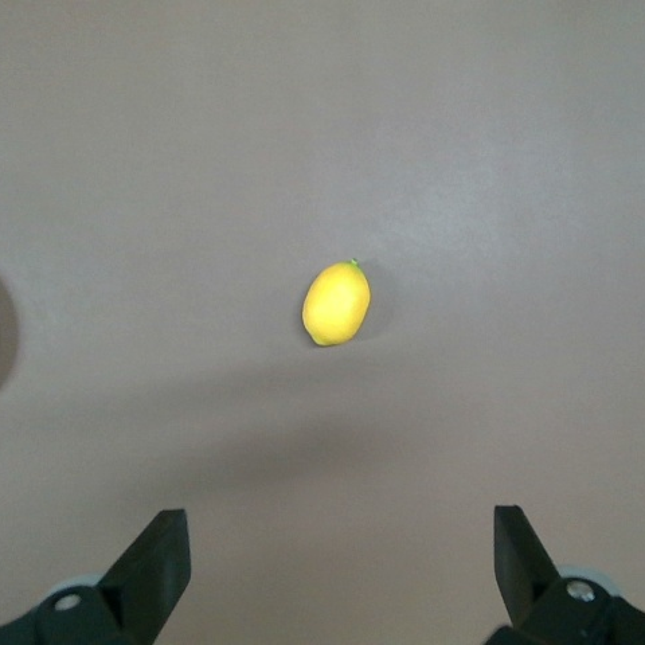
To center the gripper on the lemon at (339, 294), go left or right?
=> Left
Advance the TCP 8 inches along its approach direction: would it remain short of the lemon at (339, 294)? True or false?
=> True
